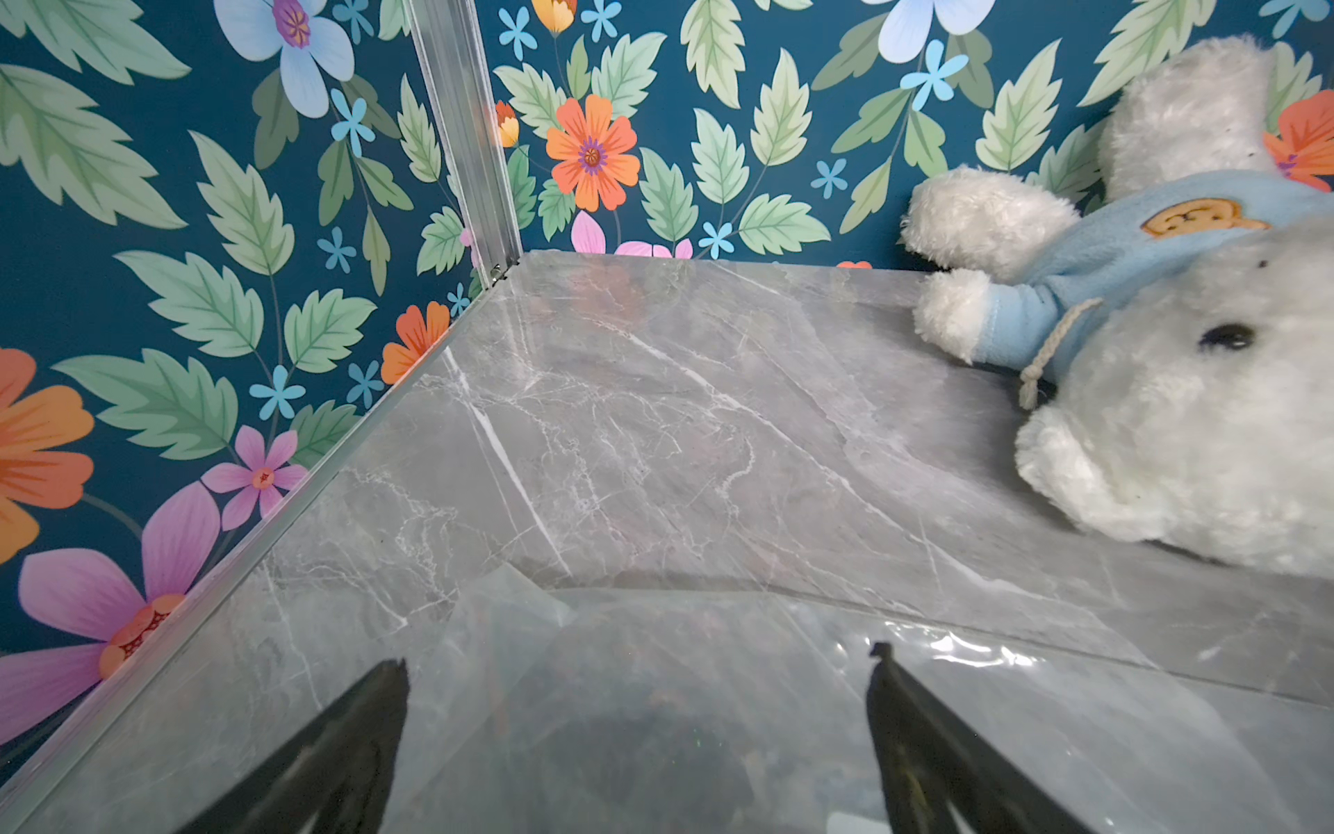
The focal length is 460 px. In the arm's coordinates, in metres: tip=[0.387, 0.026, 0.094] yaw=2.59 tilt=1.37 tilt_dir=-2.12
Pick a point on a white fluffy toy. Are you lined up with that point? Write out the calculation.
White fluffy toy: at (1164, 305)
Spot straight below the gripper: (655, 810)
Offset right in the image ≈ 0.212 m
Offset up in the image ≈ 0.131 m
Image right, in the arm's axes = (cos(yaw), sin(yaw)) = (cos(2.59), sin(2.59)) = (-0.852, 0.524)
Image up, in the arm's axes = (-sin(yaw), cos(yaw)) = (-0.524, -0.852)
Move = offset right * image right + offset up * image up = 0.212 * (-0.852, 0.524) + 0.131 * (-0.524, -0.852) = (-0.249, -0.001) m
Goal = tip + move = (0.387, 0.026) + (-0.249, -0.001) = (0.138, 0.025) m
Length of the move = sqrt((-0.249)^2 + (-0.001)^2) = 0.249 m
Lined up (within 0.02 m)? 0.249 >= 0.02, so no
